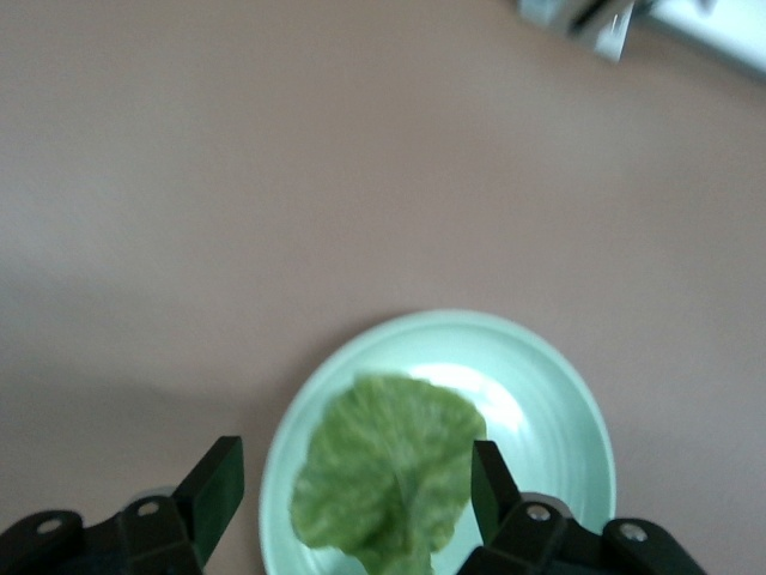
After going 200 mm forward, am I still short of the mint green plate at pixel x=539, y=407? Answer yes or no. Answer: no
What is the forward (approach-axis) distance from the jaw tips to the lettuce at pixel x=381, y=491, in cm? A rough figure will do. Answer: 7 cm
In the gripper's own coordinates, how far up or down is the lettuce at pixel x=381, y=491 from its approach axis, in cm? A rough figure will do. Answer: down: 5 cm
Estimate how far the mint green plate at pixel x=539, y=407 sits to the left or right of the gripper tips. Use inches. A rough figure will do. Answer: right: 4 in
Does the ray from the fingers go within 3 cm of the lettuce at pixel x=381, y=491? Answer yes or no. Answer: no
